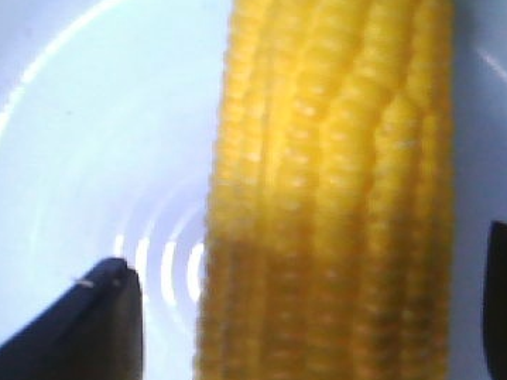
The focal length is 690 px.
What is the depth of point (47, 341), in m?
0.087
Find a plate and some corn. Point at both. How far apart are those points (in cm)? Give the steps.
Plate: at (45, 151), depth ≈ 17.9 cm
Corn: at (322, 356), depth ≈ 11.9 cm
Difference across the image ≈ 7.6 cm
Depth difference = 17.9 − 11.9 = 6.0 cm
Straight-line distance = √(difference across the image² + depth difference²) = √(7.6² + 6.0²) = 9.7 cm
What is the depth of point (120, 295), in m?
0.104
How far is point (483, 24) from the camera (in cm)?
14.8
